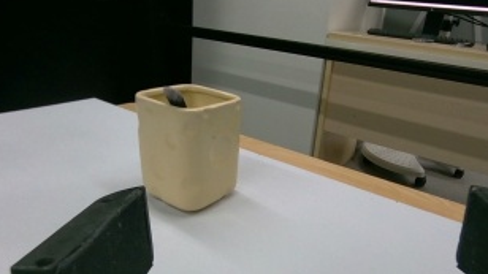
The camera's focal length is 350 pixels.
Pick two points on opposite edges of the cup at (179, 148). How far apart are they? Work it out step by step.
Physical span ≈ 9.7 cm
Opposite edges: (140, 148), (238, 148)
Span in the image = 238 - 140 = 98 px
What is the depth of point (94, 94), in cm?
148.3
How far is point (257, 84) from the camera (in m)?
1.693
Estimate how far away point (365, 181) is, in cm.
50.2
